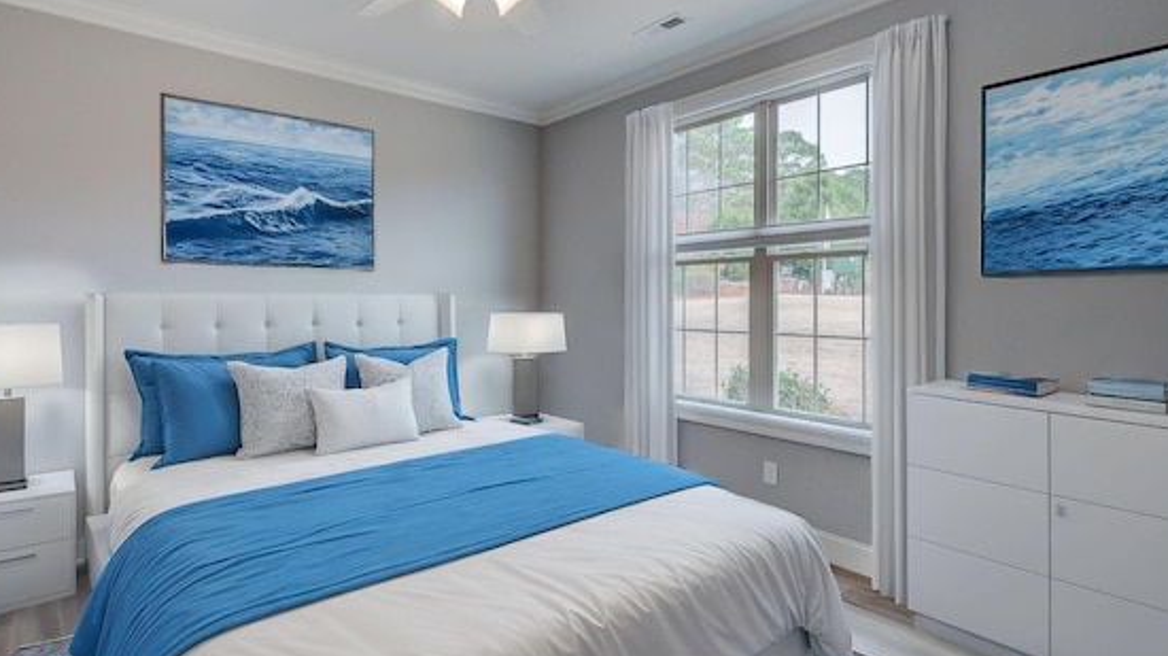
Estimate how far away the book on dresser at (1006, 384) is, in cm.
226.6
